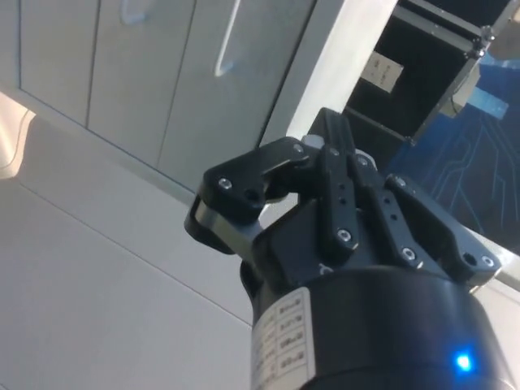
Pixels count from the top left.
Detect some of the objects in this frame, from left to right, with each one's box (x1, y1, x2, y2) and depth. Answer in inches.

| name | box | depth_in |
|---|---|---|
| white curved object | [0, 93, 35, 180] | 24.1 |
| grey cabinet | [0, 0, 20, 87] | 17.9 |
| grey cabinet | [21, 0, 98, 124] | 16.3 |
| grey cabinet | [88, 0, 194, 166] | 15.1 |
| white curved object | [119, 0, 146, 25] | 14.8 |
| grey cabinet | [158, 0, 314, 189] | 13.9 |
| white curved object | [214, 0, 241, 77] | 14.3 |
| blue circuit-patterned panel | [388, 58, 520, 254] | 114.8 |

